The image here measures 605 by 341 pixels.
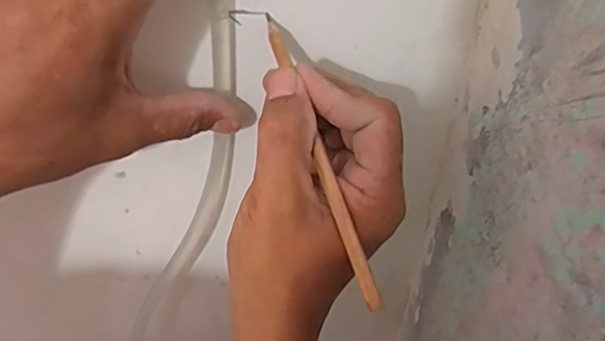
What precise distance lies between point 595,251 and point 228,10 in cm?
20.8

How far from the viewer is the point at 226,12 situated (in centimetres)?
25.3

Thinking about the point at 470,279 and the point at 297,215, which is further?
the point at 470,279

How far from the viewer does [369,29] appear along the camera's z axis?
277 millimetres

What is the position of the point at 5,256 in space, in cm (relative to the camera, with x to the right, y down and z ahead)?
(-18.5, 5.4, 32.6)

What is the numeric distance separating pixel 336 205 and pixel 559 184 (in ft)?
0.366

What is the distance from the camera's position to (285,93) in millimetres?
232

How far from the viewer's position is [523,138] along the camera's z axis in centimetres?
26.6

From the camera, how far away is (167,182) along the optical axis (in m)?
0.310

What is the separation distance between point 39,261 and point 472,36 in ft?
0.993

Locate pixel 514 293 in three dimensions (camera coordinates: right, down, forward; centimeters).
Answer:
(12.5, 7.3, 29.4)

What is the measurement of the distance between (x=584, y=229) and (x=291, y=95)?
150 millimetres

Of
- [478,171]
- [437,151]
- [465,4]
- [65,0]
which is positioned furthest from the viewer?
[437,151]

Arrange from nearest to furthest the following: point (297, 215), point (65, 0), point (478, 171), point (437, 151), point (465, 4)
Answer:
1. point (65, 0)
2. point (297, 215)
3. point (465, 4)
4. point (478, 171)
5. point (437, 151)

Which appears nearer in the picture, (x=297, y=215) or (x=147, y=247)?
(x=297, y=215)

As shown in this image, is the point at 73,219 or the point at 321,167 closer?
the point at 321,167

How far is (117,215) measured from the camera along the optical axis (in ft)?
1.056

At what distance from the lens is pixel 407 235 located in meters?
0.400

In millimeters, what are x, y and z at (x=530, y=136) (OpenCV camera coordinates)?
(119, -18, 261)

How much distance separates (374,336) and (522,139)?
0.922 ft

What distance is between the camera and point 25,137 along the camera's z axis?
0.639 ft

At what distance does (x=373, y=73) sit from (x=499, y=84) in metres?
0.071

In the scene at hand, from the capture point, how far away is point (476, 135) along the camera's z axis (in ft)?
1.013
